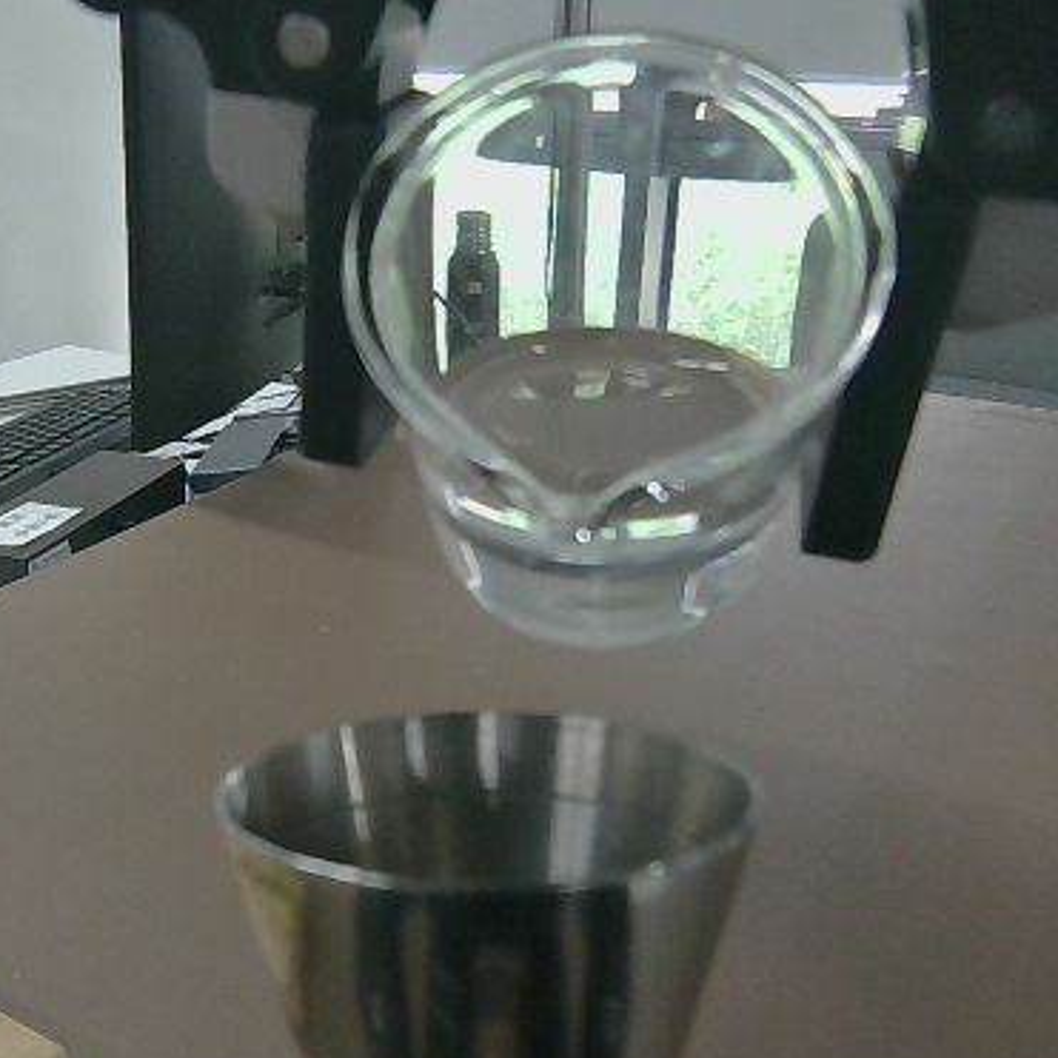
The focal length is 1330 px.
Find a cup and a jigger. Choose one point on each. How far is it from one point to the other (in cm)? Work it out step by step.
Cup: at (620, 246), depth ~ 12.9 cm
Jigger: at (486, 894), depth ~ 14.0 cm
Gap in the image plane ~ 6.7 cm
Depth gap = 14.0 - 12.9 = 1.1 cm
Straight-line distance = sqrt(gap in the image plane**2 + depth gap**2) = sqrt(6.7**2 + 1.1**2) = 6.8 cm
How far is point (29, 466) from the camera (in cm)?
118.9
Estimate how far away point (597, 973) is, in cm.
14.7
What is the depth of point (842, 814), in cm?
56.5
